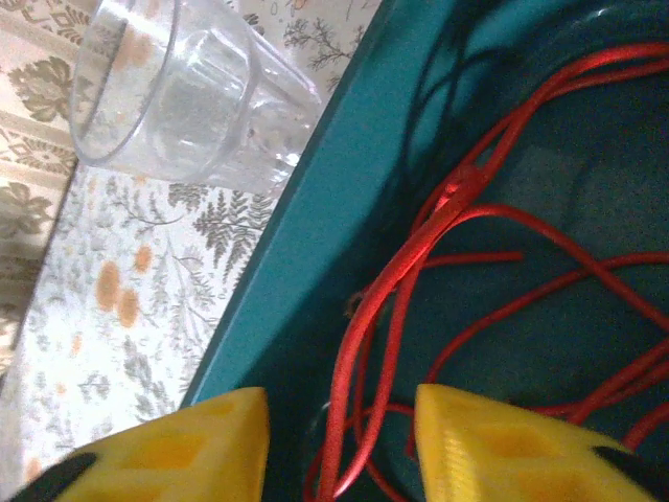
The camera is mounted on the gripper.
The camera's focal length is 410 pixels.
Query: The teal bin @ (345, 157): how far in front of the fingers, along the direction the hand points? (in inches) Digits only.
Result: 2.1
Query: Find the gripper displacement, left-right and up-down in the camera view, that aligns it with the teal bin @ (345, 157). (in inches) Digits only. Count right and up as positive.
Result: 0.1, 1.8
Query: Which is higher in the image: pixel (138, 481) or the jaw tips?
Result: the jaw tips
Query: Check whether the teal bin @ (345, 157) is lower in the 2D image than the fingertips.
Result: no
